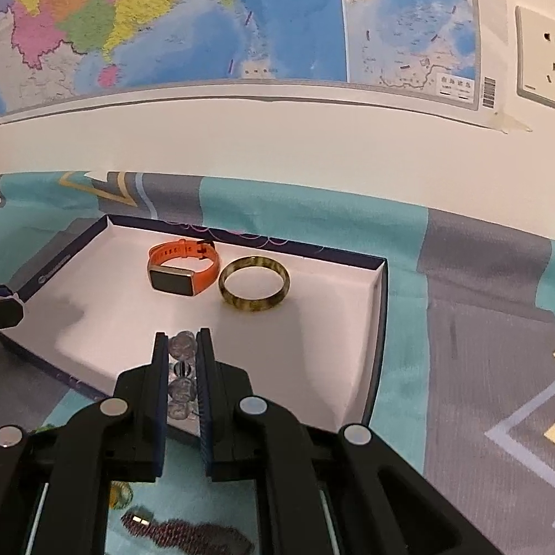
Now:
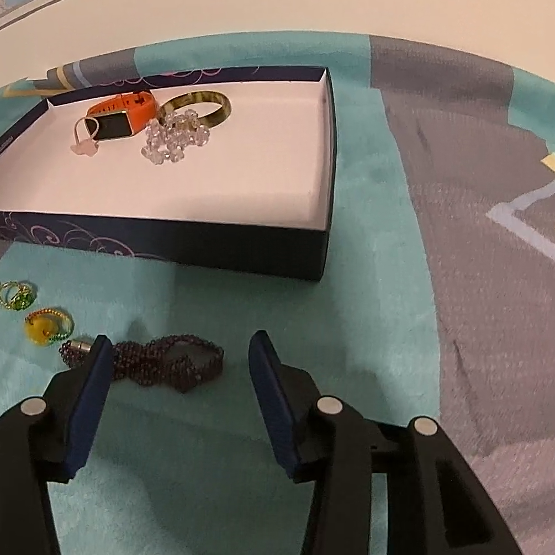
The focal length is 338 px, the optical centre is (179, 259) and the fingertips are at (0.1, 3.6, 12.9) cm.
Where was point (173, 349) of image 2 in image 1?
[217, 538]
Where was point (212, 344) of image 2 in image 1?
[247, 540]
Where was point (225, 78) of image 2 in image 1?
[290, 250]
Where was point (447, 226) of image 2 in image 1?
[448, 444]
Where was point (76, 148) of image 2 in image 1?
[133, 289]
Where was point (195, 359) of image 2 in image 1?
[232, 549]
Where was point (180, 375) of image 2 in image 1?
out of view
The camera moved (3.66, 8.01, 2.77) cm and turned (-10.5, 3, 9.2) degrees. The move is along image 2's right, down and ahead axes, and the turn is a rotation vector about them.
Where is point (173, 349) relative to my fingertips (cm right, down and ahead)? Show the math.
Same point in image 1: (217, 538)
Lens distortion: too large to triangulate
Depth ≈ 13.3 cm
Right of the camera ≈ -0.2 cm
Down from the camera ≈ 3.7 cm
From the fingertips = (right, down, depth) − fingertips = (-0.2, 3.7, 13.3) − (0.1, 3.6, 12.9) = (-0.3, 0.1, 0.4) cm
Would the fingertips close on that exact spot? yes
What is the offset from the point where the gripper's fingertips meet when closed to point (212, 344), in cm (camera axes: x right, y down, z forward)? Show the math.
Same point in image 1: (247, 540)
Lens distortion: too large to triangulate
Depth ≈ 13.0 cm
Right of the camera = (x − centre x) × depth ÷ focal length = (212 − 179) × 13.0 ÷ 338 = 1.3 cm
Down from the camera = (y − centre y) × depth ÷ focal length = (344 − 259) × 13.0 ÷ 338 = 3.3 cm
From the fingertips = (right, down, depth) − fingertips = (1.3, 3.3, 13.0) − (0.1, 3.6, 12.9) = (1.2, -0.3, 0.1) cm
Would the fingertips close on that exact spot? yes
